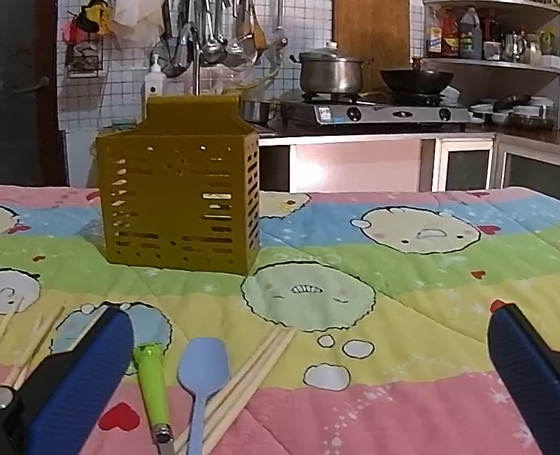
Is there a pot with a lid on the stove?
Yes, there is.
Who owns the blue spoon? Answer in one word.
Unknown
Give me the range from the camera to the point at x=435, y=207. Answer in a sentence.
Seen from the camera, the point at x=435, y=207 lies at a depth of 0.56 meters.
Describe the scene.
A gold-coloured perforated holder stands on a colourful striped quilted cloth with cartoon faces, with a blue spoon, a green-handled utensil and chopsticks lying in front of it. Behind is a kitchen with a pot and a wok on a stove, hanging utensils and shelves of bottles. Two blue gripper fingers show at the lower edges.
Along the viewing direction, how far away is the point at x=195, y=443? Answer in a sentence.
The point at x=195, y=443 lies at roughly 0.19 meters from the camera.
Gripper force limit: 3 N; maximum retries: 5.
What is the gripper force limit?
3 N
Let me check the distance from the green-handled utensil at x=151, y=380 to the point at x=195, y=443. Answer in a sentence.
The real-world distance between the green-handled utensil at x=151, y=380 and the point at x=195, y=443 is approximately 0.06 meters.
